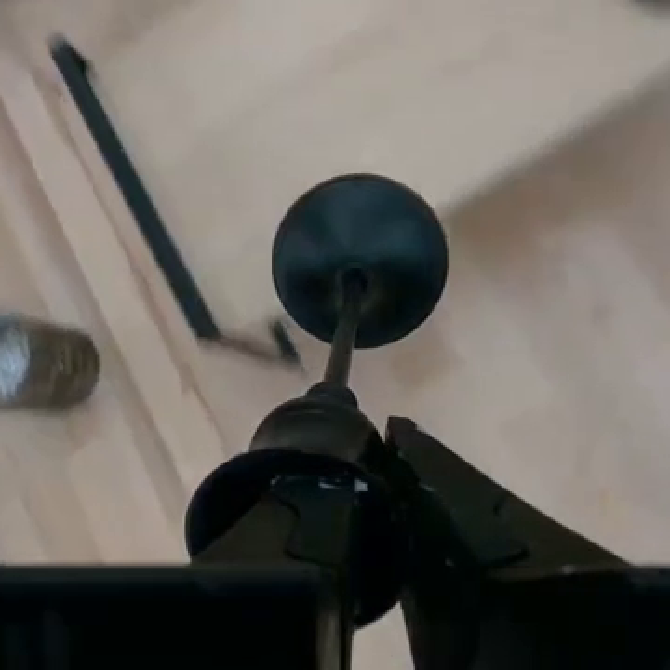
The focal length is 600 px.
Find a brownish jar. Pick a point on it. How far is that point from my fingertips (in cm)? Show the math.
Where the fingertips would meet: pixel (361, 444), depth: about 10.9 cm
Brownish jar: pixel (23, 361), depth: about 42.9 cm
Forward = object depth - fingertip depth = 42.9 - 10.9 = 32.0 cm
Right of the fingertips: about -21.1 cm
Down from the fingertips: about -0.4 cm
Total distance = sqrt(forward^2 + right^2 + down^2) = sqrt(32.0^2 + (-21.1)^2 + (-0.4)^2) = 38.3 cm
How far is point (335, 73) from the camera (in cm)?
33.2
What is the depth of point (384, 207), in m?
0.16
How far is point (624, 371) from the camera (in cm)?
41.7
